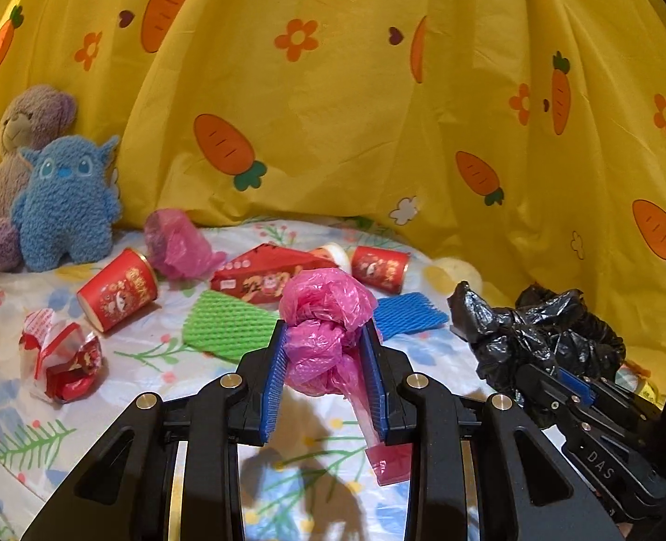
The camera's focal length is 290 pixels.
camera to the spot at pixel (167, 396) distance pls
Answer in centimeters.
20.0 cm

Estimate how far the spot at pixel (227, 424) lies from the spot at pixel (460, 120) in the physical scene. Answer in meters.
0.654 m

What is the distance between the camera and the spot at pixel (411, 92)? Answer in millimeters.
377 mm

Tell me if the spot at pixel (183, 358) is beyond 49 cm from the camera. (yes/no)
no

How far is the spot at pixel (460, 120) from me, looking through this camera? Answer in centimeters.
51.2 cm

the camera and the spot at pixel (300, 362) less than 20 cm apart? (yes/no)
yes

